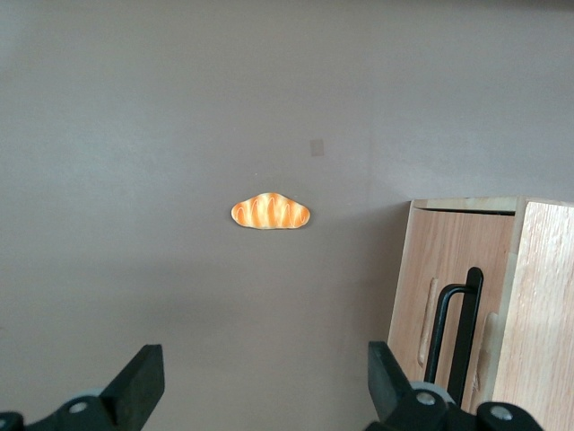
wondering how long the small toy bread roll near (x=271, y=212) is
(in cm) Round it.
13

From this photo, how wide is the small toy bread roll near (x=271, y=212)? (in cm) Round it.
6

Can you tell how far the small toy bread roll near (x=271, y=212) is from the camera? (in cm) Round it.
59

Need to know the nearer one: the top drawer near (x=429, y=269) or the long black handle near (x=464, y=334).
long black handle

